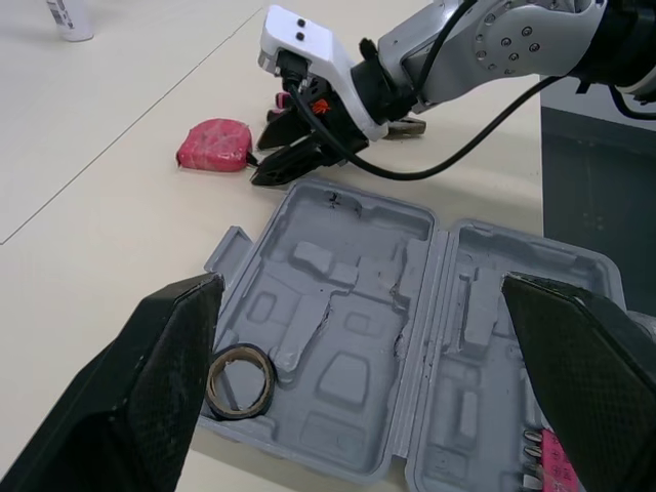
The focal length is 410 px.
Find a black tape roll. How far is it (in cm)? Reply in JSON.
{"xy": [247, 353], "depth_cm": 23.8}
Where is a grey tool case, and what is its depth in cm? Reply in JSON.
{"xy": [374, 308], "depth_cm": 27.3}
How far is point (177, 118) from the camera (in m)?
0.41
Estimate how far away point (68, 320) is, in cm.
26.4
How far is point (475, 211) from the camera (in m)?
0.34
